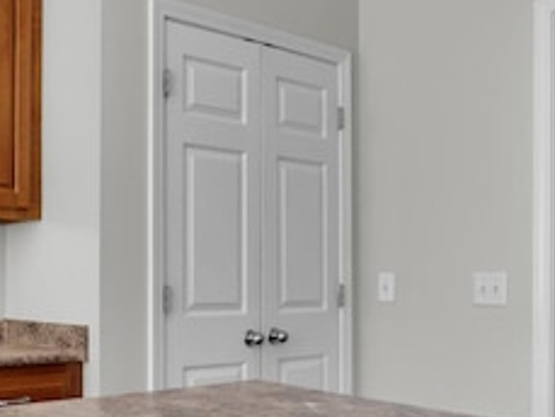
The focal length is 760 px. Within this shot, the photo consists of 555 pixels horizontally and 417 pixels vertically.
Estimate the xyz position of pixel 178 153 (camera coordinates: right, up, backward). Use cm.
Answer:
(-37, 20, -279)

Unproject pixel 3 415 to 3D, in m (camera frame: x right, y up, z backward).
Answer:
(-0.47, -0.35, -1.21)

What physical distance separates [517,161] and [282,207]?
34.4 inches

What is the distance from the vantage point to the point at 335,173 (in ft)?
11.3

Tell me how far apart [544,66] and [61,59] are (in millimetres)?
1737

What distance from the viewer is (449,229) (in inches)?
128

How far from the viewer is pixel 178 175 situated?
9.12 ft

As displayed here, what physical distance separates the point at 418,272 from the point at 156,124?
131 cm

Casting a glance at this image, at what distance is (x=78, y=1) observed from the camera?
266cm

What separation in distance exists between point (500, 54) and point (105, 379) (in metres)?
1.93

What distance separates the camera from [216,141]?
294 cm

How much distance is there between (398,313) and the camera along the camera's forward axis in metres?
3.38

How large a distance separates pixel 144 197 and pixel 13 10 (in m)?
0.85

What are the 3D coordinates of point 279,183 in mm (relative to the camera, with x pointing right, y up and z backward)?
(-9, 98, -3178)

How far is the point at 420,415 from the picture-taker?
134cm

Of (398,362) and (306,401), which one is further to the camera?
(398,362)

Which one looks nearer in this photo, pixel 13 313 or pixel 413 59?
pixel 13 313

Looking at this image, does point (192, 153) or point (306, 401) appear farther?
point (192, 153)

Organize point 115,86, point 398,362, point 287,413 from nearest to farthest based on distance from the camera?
point 287,413
point 115,86
point 398,362

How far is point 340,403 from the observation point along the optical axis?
1.44m

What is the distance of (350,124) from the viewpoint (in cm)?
354

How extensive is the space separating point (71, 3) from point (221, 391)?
1.71 meters

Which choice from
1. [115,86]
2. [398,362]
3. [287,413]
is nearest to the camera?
[287,413]
